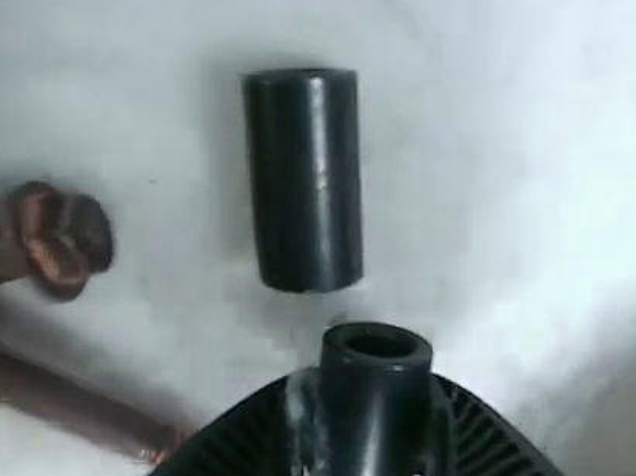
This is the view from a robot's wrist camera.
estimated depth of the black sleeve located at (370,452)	11 centimetres
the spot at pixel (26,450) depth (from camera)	14 centimetres
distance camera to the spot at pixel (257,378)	14 centimetres
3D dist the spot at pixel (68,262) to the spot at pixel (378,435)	6 centimetres
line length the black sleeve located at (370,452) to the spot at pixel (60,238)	6 centimetres
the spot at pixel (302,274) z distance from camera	11 centimetres
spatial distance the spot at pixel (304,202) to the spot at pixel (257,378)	4 centimetres
